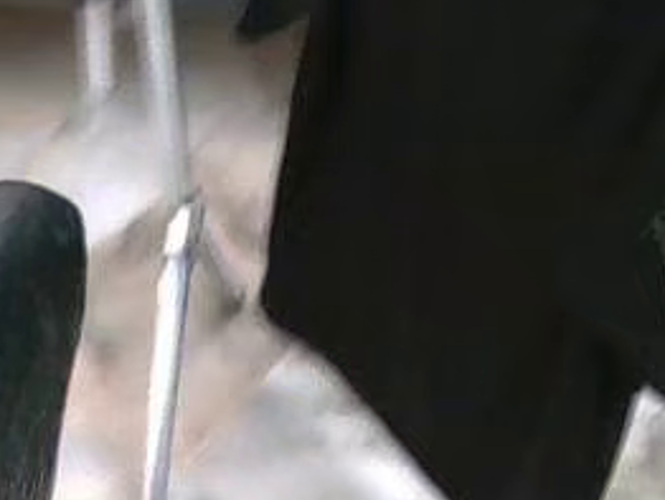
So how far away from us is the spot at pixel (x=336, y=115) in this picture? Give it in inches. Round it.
Roughly 32 inches
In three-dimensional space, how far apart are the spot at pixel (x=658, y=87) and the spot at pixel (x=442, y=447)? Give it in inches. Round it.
Roughly 17 inches
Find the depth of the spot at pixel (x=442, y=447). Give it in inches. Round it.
Roughly 34 inches
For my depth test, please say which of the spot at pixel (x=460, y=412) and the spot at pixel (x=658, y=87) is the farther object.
The spot at pixel (x=460, y=412)
